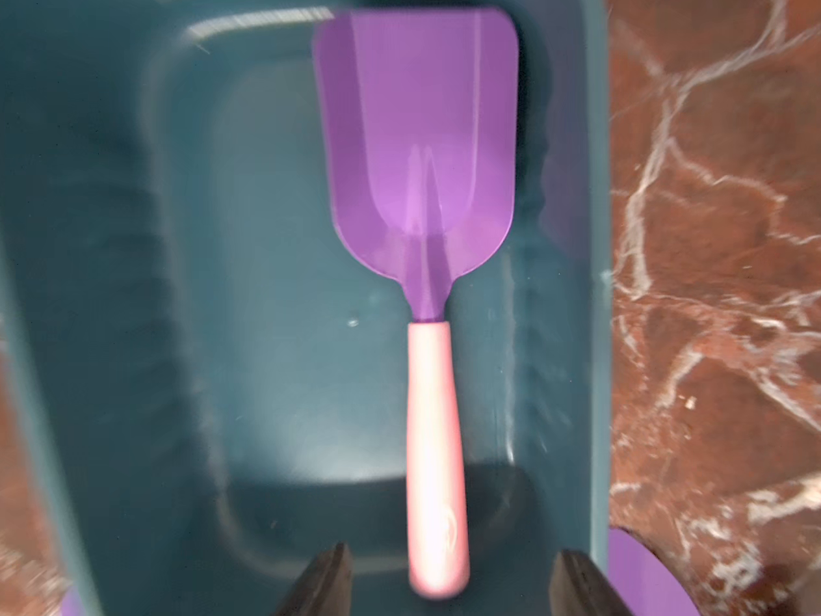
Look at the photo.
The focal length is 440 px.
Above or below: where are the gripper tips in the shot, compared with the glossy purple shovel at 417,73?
Below
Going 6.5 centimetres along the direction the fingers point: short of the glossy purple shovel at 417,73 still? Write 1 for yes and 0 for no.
1
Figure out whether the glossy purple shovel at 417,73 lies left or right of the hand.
Left
